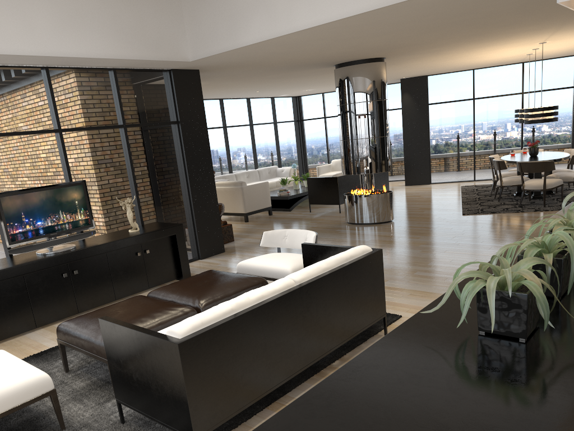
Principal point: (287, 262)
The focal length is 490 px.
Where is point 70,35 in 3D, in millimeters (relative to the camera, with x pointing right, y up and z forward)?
(-2285, 2407, 5231)

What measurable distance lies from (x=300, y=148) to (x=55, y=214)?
34.8 feet

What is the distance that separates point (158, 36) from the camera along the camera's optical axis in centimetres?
602

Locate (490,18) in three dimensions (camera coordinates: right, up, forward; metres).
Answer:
(2.34, 2.81, 5.70)

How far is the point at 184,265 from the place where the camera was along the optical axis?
21.1 feet

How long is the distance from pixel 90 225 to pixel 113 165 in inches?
42.2

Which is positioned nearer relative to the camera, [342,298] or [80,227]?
[342,298]

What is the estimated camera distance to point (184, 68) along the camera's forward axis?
273 inches

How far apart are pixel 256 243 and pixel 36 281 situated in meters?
3.76

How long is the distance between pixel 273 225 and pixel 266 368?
6760mm

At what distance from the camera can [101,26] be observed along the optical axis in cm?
547

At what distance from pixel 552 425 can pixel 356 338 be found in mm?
3093

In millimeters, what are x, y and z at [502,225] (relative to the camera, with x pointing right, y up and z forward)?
(3321, 579, 7624)

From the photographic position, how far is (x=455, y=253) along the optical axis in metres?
6.37

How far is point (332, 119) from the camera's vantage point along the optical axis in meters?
14.8

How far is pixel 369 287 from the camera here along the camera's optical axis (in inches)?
152

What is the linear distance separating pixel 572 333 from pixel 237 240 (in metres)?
7.43

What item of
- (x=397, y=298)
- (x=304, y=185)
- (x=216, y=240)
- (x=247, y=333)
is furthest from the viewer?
(x=304, y=185)

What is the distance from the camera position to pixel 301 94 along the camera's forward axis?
47.0 ft

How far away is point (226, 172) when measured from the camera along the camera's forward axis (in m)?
13.1

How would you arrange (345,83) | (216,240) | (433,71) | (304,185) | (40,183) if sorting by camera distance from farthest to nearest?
(304,185)
(433,71)
(345,83)
(216,240)
(40,183)

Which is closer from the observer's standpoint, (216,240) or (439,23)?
(439,23)

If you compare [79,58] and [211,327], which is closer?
[211,327]
